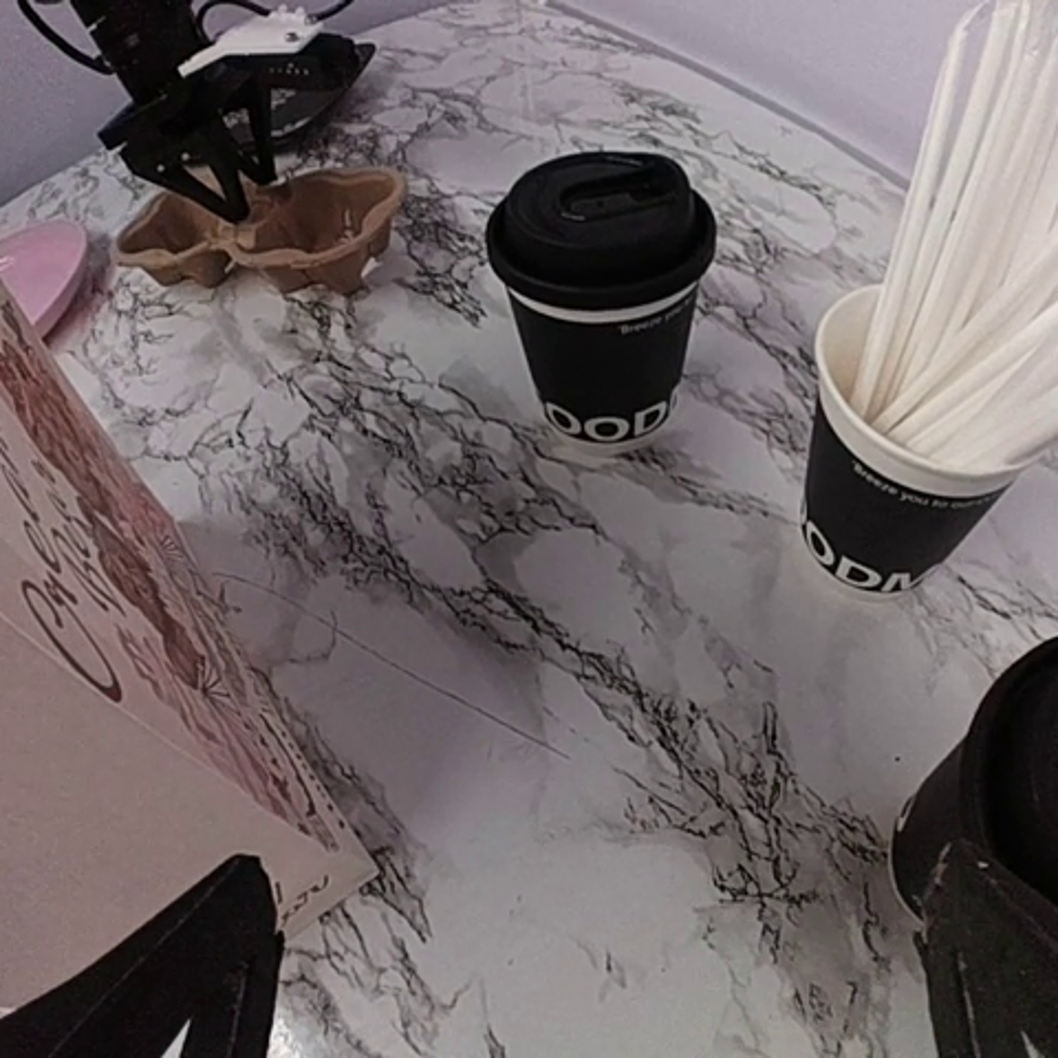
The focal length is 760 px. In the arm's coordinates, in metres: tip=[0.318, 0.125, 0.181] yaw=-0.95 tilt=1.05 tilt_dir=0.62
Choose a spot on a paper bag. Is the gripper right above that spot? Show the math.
Paper bag: at (100, 750)
Spot straight below the gripper: (607, 949)
Offset right in the picture: about -0.086 m
Offset up in the picture: about 0.020 m
Picture right, in the arm's axes = (cos(yaw), sin(yaw)) = (cos(-0.95), sin(-0.95)) = (0.582, -0.813)
Picture up, in the arm's axes = (-sin(yaw), cos(yaw)) = (0.813, 0.582)
Move = offset right * picture right + offset up * picture up = -0.086 * (0.582, -0.813) + 0.020 * (0.813, 0.582) = (-0.034, 0.082) m
Target = tip + move = (0.318, 0.125) + (-0.034, 0.082) = (0.284, 0.207) m
Length of the move = sqrt((-0.034)^2 + 0.082^2) = 0.089 m
Lined up (within 0.02 m)? 0.089 >= 0.02, so no
